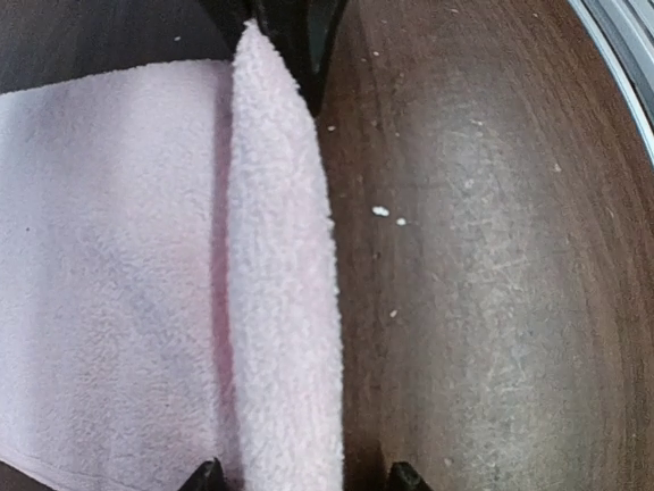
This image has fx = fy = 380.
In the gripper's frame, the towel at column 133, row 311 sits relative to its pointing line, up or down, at 0.03 m up.
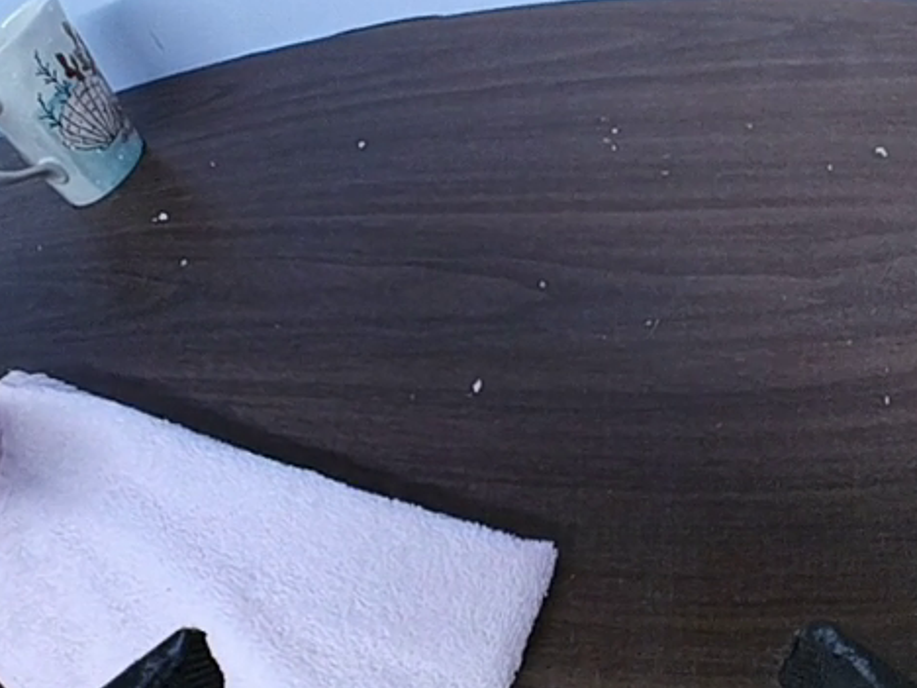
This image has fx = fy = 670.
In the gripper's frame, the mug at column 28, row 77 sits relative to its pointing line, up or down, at 0.09 m up.
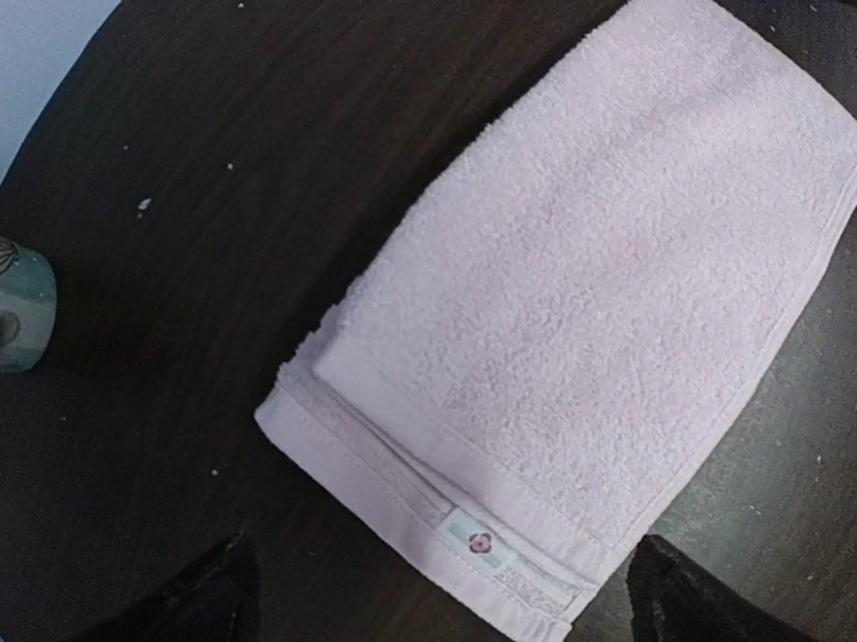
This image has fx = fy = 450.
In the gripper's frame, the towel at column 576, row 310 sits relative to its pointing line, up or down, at 0.03 m up.
